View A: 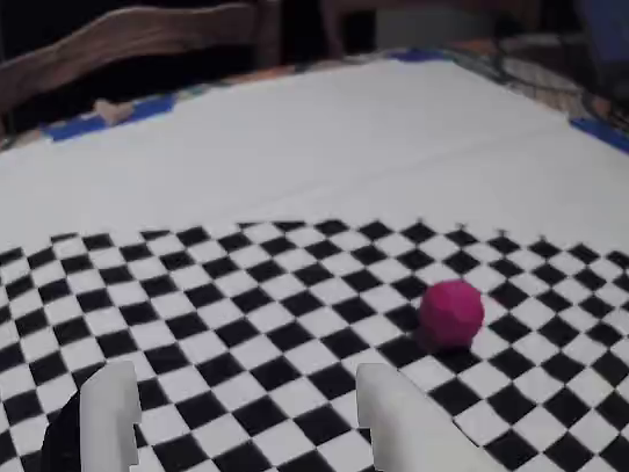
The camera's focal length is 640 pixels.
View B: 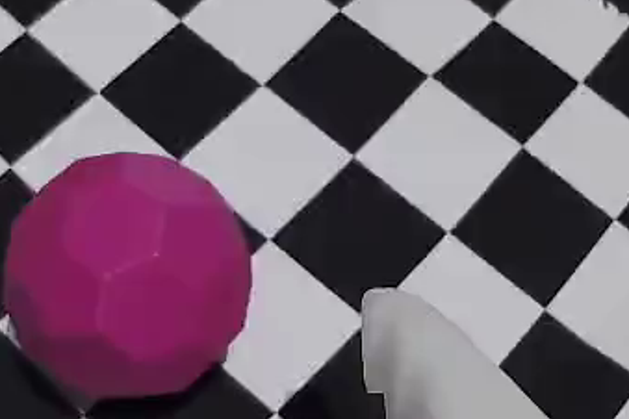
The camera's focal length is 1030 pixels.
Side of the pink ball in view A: right.
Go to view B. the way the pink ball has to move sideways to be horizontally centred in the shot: right.
